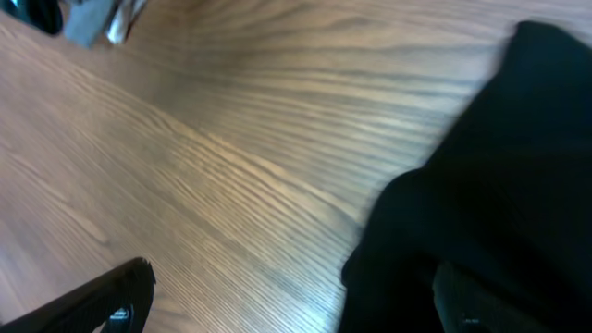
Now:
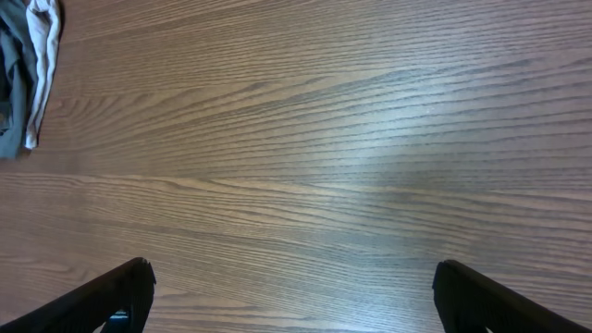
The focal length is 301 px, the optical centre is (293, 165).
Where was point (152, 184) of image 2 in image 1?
[300, 197]
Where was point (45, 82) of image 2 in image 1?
out of view
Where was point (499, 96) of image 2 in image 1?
out of view
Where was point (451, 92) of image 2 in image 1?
out of view
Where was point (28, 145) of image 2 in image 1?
[111, 36]
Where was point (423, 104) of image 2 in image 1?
out of view
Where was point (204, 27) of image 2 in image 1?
out of view
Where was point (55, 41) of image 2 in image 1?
out of view
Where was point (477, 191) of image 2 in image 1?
out of view
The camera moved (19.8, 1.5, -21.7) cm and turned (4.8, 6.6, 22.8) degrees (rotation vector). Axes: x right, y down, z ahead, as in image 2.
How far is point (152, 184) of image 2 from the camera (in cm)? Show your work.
Match in image 1: (300, 197)
Lens distortion: small
With the camera's turn undone = (300, 197) rotated by (-4.8, -6.6, -22.8) degrees = (283, 224)
Shift in x = 283 - 152 = 131 px
Pixels from centre = 283 - 293 = -10 px
Depth = (focal length × move right - pixels from centre × move ahead) / shift = (301 × 19.8 - (-10) × (-21.7)) / 131 = (5959.8 - 217) / 131 = 5742.8 / 131 = 43.8 cm
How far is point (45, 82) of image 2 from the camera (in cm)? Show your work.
Match in image 1: out of view, so can't triangulate
Estimated depth ≈ 49.0 cm
